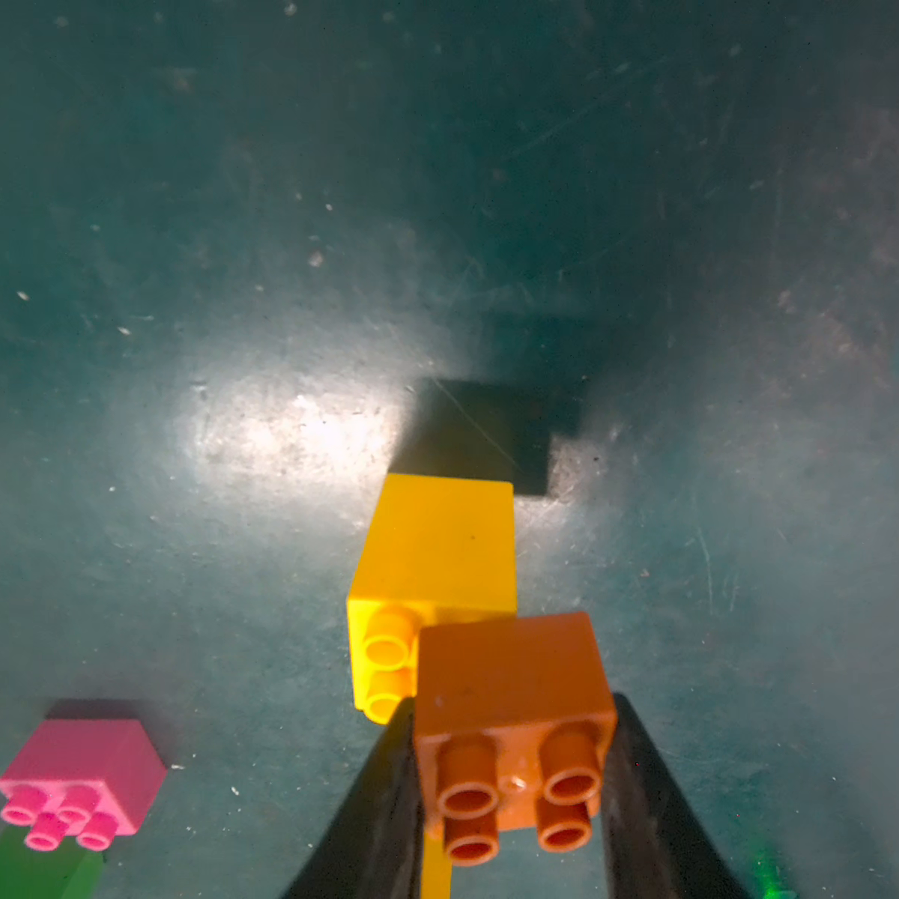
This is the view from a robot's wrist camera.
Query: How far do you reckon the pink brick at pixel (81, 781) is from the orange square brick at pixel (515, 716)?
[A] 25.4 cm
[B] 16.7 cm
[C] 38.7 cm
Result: [B]
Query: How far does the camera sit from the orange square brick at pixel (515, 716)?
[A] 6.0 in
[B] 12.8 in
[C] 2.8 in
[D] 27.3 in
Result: [C]
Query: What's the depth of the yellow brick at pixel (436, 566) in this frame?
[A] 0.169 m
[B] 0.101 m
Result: [B]
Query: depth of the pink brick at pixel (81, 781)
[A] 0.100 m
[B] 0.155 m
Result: [B]
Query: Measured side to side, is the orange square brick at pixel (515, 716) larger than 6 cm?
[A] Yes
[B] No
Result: [B]
